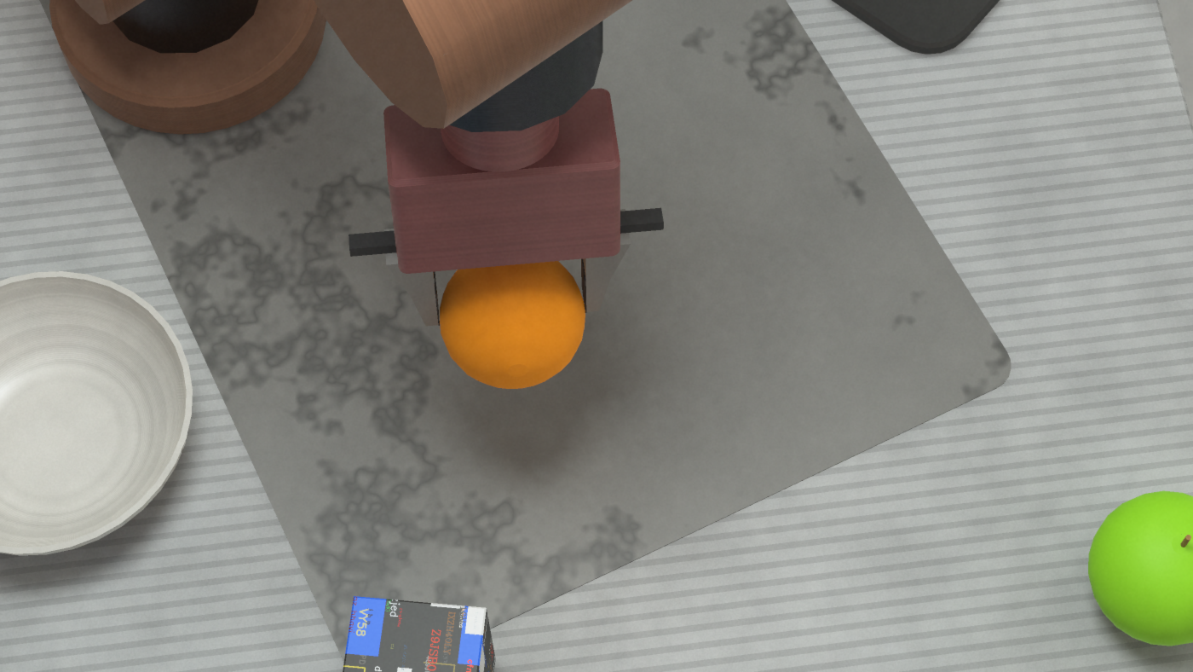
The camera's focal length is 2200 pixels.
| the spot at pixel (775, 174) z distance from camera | 45 inches |
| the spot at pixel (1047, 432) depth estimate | 43 inches |
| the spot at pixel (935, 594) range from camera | 41 inches |
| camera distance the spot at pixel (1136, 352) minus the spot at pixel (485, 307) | 6 inches |
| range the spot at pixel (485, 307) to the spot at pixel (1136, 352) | 14 inches |
